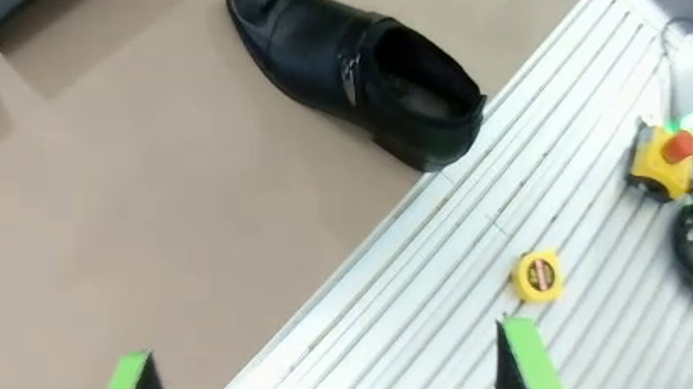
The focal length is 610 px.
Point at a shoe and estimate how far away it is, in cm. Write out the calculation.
Location: (349, 63)
Edge pixels: (324, 110), (379, 15)
Apparent size = √((379 - 324)² + (110 - 15)²) = 110 px
Real size ≈ 9.8 cm
Depth = focal length · real size / apparent size = 610 · 9.8 / 110 = 54.3 cm
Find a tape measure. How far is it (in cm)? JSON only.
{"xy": [538, 274], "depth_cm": 69.3}
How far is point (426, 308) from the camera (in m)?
0.67
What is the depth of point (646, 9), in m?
0.91
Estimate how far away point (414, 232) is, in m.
0.70
